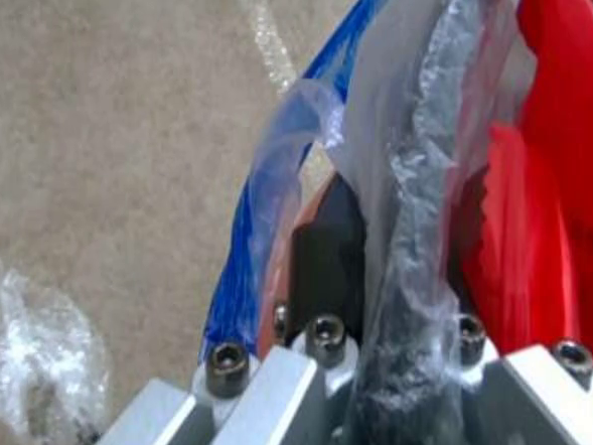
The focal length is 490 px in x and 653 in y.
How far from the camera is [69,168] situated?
514mm

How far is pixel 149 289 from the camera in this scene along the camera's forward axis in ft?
1.650

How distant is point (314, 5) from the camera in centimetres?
74.5

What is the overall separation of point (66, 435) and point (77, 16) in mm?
358

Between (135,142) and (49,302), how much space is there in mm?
179

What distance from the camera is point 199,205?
55.8 centimetres

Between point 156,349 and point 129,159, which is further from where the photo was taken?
point 129,159

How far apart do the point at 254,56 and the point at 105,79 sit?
193 millimetres

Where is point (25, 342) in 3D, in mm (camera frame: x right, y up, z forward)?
(-215, -72, 402)

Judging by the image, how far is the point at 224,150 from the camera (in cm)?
59.5

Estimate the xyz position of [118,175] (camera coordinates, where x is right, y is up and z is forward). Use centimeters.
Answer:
(-18.8, 3.7, 53.2)

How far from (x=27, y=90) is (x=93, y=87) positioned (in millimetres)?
64

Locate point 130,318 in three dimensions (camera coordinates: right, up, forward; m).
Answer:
(-0.160, -0.070, 0.486)

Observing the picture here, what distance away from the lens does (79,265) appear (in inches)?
19.06

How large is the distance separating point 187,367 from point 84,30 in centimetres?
31.7

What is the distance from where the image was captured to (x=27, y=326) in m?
0.405

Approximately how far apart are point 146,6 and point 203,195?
0.206m

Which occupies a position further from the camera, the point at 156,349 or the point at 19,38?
the point at 19,38

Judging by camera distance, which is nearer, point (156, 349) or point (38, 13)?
point (156, 349)

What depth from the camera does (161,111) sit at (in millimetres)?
580

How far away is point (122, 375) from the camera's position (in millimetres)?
466
